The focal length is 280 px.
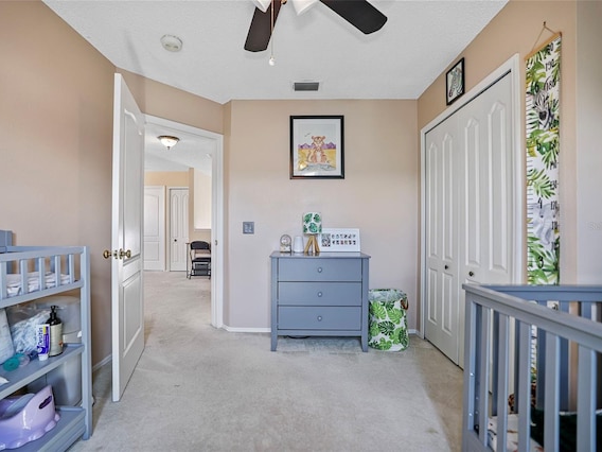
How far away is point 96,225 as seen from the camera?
2025mm

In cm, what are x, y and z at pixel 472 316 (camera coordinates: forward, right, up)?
(121, 71, -38)

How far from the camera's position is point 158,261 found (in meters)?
6.38

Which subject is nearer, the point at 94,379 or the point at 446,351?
the point at 94,379

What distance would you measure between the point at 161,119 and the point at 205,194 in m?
4.05

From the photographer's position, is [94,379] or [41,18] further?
[94,379]

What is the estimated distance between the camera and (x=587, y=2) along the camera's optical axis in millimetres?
1255

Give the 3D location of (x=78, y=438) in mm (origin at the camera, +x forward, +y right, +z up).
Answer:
(1336, -1101, -1051)

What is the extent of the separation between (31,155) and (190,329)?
2005 mm

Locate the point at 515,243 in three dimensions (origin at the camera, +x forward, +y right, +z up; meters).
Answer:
(1.58, 1.15, -0.09)

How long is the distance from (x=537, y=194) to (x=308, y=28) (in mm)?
1623

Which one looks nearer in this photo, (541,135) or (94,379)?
(541,135)

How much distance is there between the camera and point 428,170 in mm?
2658

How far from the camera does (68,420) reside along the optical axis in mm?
1279

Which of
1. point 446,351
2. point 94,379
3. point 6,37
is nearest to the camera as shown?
point 6,37

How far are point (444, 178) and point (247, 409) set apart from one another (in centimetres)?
221

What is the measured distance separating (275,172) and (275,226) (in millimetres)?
547

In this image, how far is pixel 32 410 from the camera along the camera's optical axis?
3.78ft

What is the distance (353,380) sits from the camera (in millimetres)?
1976

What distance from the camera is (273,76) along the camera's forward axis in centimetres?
240

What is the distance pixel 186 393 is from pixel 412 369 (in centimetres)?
161

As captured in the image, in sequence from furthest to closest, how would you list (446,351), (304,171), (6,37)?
1. (304,171)
2. (446,351)
3. (6,37)

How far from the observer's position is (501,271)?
1.71 meters
